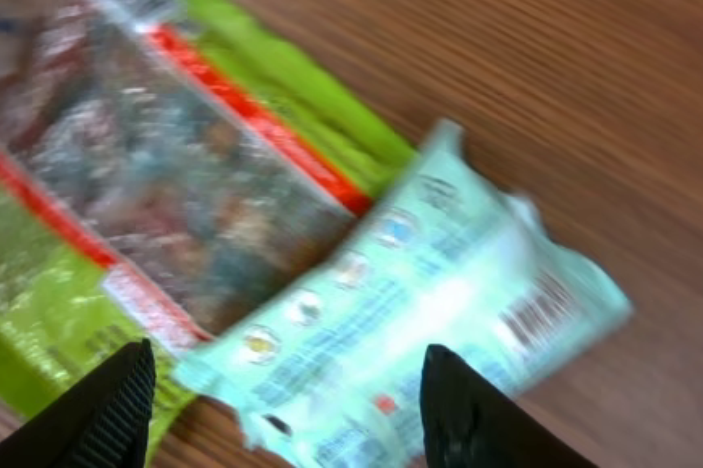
Question: my fingertips and the packet seen at x=138, y=202, less than 5 cm apart? (Y/N)
Answer: N

